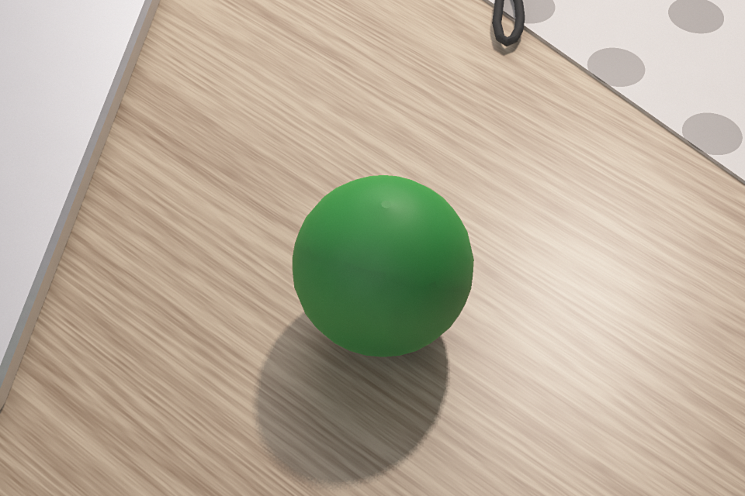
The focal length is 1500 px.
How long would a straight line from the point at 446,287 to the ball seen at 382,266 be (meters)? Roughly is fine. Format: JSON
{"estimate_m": 0.02}
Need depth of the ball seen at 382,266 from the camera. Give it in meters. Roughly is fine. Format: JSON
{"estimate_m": 0.44}
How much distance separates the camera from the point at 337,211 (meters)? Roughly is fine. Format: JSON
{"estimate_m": 0.45}
